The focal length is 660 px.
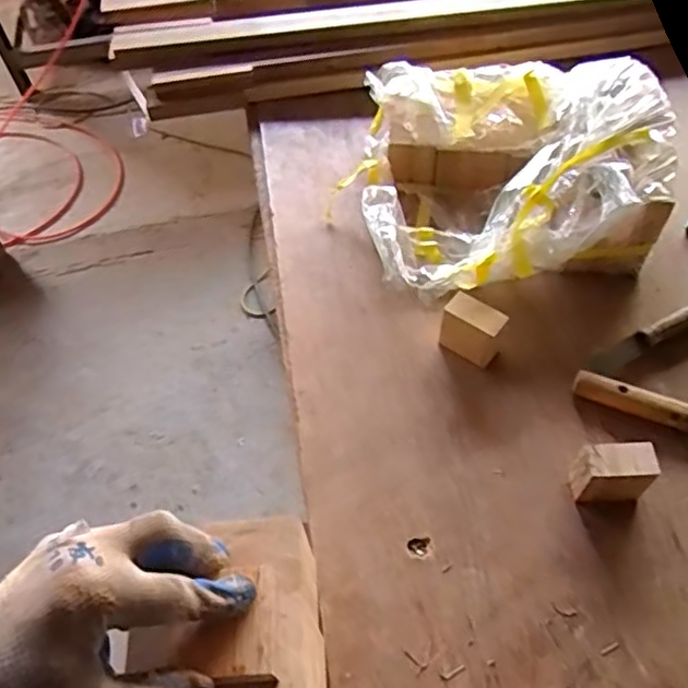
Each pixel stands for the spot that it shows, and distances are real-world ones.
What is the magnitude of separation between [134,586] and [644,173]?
614 millimetres

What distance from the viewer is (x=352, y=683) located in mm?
521

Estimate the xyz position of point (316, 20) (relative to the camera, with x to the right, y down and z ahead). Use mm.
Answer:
(-39, -457, 936)

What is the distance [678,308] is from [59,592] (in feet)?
2.144

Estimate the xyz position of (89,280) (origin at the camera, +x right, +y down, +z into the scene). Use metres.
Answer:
(-0.685, -0.171, 1.757)

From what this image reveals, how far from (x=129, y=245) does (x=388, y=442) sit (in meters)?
1.379

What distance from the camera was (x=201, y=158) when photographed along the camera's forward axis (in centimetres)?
196.5

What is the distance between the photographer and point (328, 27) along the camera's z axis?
931mm

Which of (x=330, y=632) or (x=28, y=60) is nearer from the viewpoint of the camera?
(x=330, y=632)

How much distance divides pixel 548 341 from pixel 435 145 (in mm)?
277

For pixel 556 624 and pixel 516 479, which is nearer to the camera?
pixel 556 624

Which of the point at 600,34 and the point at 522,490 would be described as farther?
the point at 600,34

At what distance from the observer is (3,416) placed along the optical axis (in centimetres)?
149.6

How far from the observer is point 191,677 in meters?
0.346

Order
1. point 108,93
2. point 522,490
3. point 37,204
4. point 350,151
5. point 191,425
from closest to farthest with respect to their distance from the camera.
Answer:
point 522,490 → point 350,151 → point 191,425 → point 37,204 → point 108,93

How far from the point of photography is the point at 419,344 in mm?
705

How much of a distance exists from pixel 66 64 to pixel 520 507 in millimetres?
2139

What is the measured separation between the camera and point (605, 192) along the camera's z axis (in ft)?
2.210

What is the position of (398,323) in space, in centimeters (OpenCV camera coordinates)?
(5.9, -2.2, 72.3)

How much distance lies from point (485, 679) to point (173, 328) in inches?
50.27

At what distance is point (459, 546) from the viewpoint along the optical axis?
0.583m

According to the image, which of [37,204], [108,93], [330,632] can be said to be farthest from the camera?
[108,93]

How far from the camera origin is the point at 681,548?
0.579 meters
